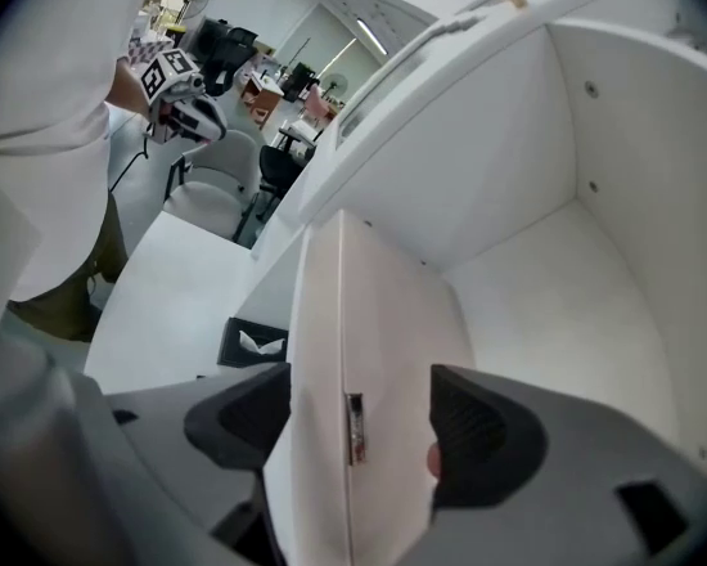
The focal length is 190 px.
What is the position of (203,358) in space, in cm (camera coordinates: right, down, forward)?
(-43.2, 22.4, 47.2)

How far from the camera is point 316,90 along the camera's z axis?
263.1 cm

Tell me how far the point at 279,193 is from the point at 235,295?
146.9cm

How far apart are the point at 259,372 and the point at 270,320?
0.479 metres

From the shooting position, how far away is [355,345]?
0.118m

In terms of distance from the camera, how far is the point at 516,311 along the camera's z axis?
210mm

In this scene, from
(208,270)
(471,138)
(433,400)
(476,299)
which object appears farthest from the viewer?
(208,270)

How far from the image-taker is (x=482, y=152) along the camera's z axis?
0.140m

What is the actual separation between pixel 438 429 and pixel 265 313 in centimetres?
46.5

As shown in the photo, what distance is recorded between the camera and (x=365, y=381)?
0.365 feet

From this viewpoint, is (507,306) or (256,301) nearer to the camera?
(507,306)

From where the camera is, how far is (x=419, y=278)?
0.708 feet

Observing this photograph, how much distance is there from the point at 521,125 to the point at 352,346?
238mm

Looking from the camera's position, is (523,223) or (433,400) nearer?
(433,400)

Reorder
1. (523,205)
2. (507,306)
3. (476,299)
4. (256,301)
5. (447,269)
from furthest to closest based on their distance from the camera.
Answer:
(256,301), (447,269), (476,299), (507,306), (523,205)

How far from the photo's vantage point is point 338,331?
4.56 inches

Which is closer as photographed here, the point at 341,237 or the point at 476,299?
the point at 341,237

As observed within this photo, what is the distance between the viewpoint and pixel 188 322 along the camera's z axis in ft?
1.570

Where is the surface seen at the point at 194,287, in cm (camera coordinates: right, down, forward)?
(-50.3, 2.3, 52.3)

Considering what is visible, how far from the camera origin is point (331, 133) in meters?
0.285

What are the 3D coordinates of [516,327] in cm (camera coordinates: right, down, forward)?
(21.0, 6.2, 20.5)

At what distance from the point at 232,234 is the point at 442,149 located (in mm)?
1159

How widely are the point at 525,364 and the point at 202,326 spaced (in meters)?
0.737
